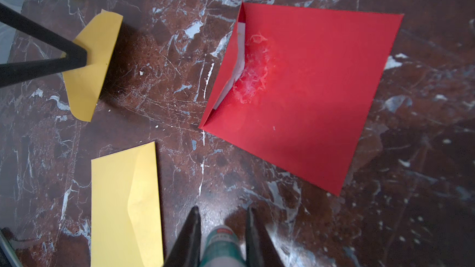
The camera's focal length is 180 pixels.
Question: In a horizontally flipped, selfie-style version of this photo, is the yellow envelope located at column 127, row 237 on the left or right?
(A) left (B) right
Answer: B

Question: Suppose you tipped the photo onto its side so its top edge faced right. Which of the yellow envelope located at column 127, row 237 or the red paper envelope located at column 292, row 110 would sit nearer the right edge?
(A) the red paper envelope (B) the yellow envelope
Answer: A

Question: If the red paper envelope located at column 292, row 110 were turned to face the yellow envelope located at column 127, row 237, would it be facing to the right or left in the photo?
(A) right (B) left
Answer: B

